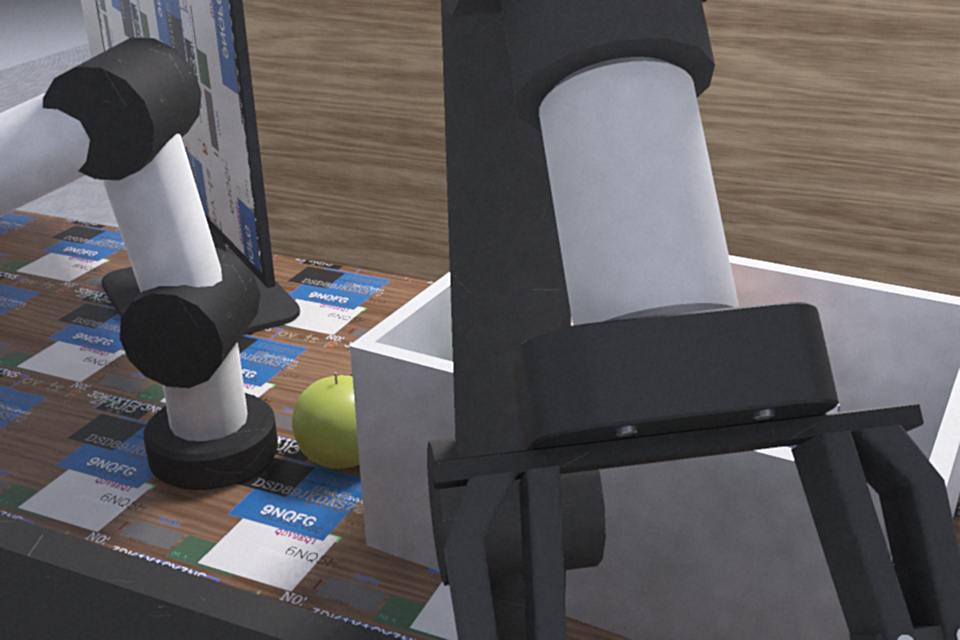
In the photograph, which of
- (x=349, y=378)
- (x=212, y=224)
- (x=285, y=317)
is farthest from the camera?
(x=285, y=317)

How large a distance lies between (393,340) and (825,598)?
0.329 metres

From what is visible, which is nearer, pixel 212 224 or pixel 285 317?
pixel 212 224

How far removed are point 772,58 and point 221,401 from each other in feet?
2.599

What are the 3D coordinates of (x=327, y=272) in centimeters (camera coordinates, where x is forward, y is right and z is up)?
(126.7, -17.6, 5.5)

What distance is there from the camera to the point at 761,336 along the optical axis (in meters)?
0.264

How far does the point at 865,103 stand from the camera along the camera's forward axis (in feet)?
4.206

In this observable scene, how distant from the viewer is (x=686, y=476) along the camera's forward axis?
0.653 meters

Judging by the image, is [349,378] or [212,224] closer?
[349,378]

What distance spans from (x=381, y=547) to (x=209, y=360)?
0.193 meters

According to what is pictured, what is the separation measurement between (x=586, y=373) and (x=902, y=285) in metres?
1.205

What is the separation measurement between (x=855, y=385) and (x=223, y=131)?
0.559m

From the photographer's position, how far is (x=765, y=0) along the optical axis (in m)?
1.279

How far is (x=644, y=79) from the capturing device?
286 mm

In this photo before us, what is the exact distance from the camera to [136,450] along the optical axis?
0.944 metres

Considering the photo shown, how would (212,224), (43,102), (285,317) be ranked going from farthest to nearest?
1. (285,317)
2. (212,224)
3. (43,102)

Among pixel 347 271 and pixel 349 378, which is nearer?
pixel 349 378

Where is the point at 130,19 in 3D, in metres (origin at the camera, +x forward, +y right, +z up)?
(1.150, -0.366, 0.315)

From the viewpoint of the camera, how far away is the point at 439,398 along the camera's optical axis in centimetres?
72.5

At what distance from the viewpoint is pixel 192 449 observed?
2.887 feet

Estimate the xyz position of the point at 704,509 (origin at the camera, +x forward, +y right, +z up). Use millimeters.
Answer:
(657, 134, -113)

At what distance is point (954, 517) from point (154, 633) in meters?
0.611

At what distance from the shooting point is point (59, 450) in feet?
3.104
